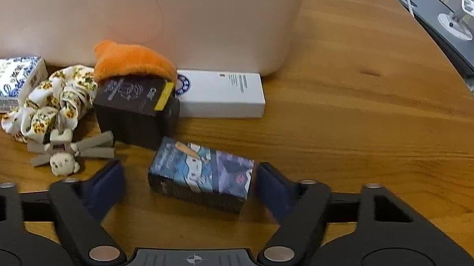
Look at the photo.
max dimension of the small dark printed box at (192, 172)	1.8 inches
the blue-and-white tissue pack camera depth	6.9 inches
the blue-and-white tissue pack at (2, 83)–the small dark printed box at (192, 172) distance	5.8 inches
